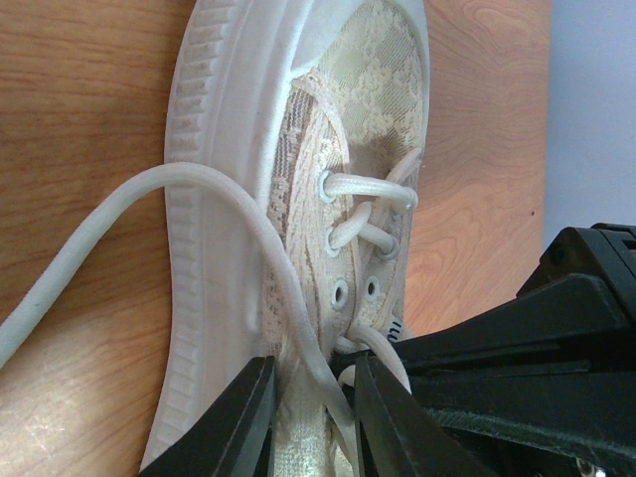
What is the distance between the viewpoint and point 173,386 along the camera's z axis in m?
0.119

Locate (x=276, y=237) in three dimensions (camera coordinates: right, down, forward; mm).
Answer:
(-9, -1, 93)

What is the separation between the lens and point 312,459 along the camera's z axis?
0.347ft

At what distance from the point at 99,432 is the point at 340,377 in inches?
2.82

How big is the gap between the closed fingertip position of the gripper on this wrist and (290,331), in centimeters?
1.4

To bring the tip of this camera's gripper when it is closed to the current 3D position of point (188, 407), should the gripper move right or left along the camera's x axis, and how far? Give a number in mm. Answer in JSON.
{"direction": "left", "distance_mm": 38}

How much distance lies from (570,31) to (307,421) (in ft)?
2.251

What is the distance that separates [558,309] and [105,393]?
0.424ft

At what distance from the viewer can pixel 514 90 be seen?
0.415 m

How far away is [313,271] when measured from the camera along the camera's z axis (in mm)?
100

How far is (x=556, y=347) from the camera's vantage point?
0.101m

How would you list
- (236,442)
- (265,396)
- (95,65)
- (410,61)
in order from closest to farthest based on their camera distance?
(236,442)
(265,396)
(95,65)
(410,61)

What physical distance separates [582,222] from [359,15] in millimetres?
646

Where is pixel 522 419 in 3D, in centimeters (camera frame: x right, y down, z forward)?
(4.7, 4.1, 8.8)

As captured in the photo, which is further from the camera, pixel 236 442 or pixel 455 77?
pixel 455 77

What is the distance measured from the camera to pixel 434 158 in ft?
0.894

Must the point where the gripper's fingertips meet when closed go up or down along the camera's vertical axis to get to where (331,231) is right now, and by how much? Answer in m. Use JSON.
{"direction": "up", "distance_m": 0.037}

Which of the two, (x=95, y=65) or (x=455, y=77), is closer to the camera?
(x=95, y=65)

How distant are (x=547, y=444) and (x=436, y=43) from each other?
0.829 feet

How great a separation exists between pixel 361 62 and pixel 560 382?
106 millimetres

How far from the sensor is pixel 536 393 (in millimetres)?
91

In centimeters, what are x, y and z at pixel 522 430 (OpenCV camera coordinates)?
(4.7, 4.3, 8.8)

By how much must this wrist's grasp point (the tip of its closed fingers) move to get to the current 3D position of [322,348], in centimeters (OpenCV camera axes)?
(0.1, -0.5, 1.1)

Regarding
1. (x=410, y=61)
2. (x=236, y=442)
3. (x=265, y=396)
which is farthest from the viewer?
(x=410, y=61)

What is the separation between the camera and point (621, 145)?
553 mm

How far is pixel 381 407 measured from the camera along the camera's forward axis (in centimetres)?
7.1

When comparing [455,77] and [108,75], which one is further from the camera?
[455,77]
